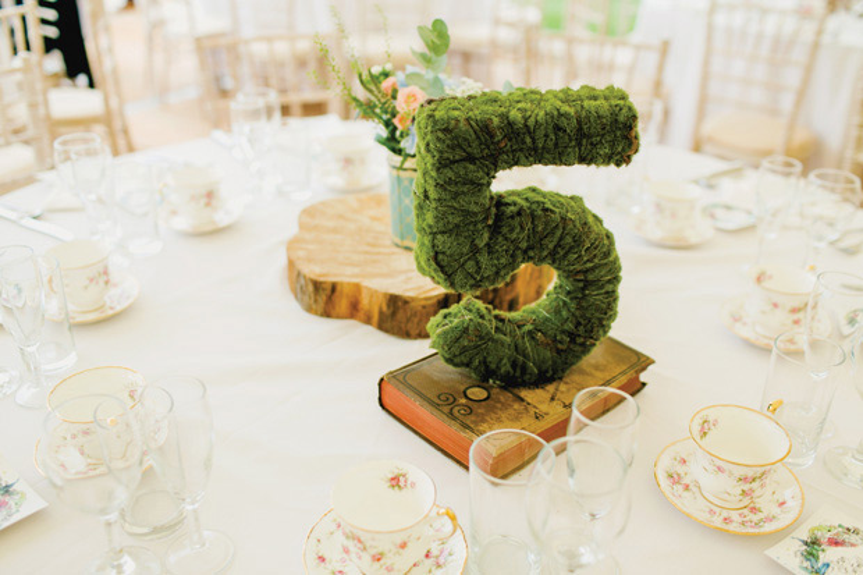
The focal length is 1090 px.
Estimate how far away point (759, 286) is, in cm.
118.3
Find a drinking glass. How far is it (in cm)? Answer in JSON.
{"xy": [802, 389], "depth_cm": 102.7}
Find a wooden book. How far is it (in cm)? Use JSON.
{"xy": [501, 407], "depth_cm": 101.9}
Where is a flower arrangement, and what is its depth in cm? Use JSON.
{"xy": [398, 85], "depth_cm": 119.4}
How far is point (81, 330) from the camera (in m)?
1.180
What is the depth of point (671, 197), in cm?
139.5
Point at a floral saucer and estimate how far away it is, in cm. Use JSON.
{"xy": [718, 517], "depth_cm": 93.9}
